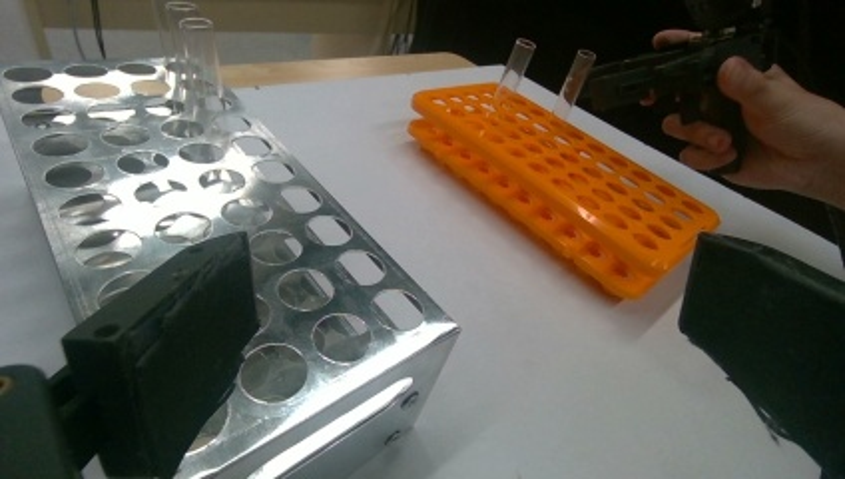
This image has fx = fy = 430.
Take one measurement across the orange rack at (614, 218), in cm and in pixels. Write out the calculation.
Real size ≈ 23.7 cm
Edge pixels: (414, 99), (677, 260)
Size in pixels = sqrt((677 - 414)^2 + (260 - 99)^2) = 308 px
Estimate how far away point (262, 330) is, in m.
0.134
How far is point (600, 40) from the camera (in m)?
1.137
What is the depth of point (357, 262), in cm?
16.8
